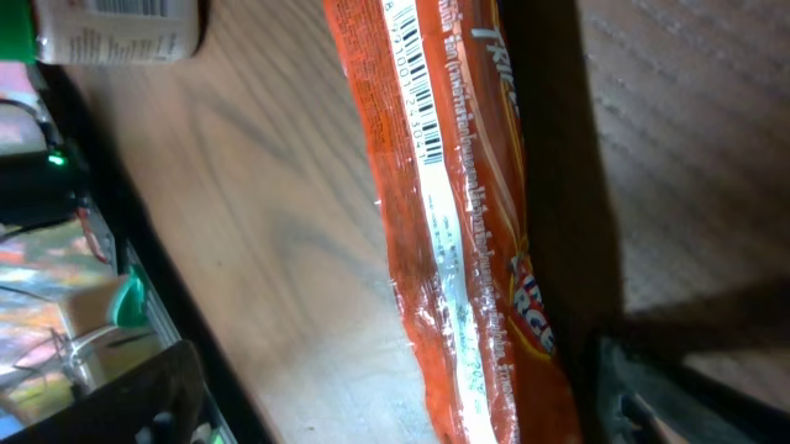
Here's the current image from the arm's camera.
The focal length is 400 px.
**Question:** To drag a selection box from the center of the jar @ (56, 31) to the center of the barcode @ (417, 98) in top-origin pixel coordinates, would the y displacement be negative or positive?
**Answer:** positive

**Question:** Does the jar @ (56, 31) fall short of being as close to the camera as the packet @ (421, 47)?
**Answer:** yes

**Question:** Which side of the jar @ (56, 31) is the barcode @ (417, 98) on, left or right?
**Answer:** right

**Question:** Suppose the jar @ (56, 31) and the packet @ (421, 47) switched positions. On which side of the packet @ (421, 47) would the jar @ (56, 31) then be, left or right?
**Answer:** right

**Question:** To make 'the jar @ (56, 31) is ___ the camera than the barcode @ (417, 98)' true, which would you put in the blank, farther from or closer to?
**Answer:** farther from

